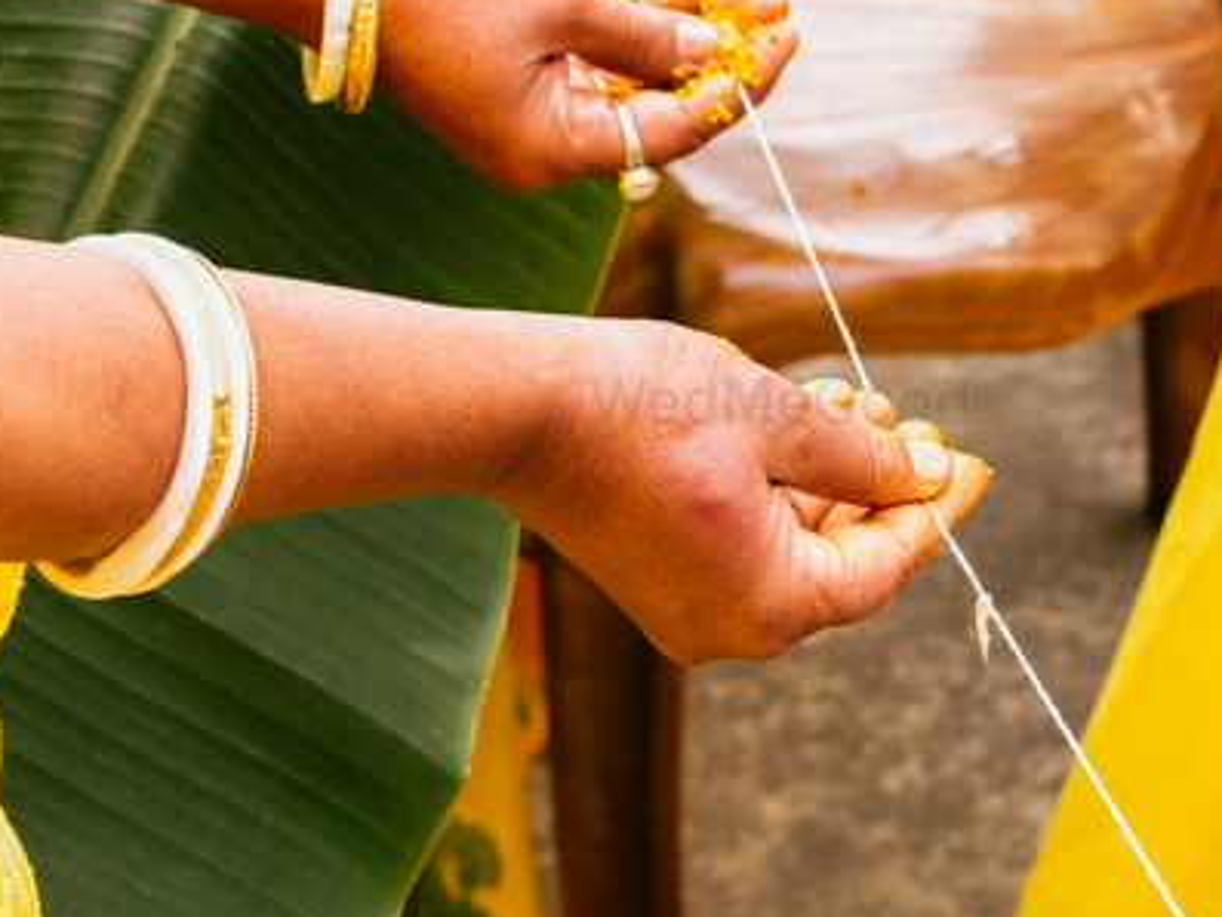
Q: How far does the white bangle located at (201,423) lie from the point of view of this shot (cm)?
A: 55.2 cm
Q: Whats the length of the white bangle located at (201,423)
[cm]
A: 6.1 cm
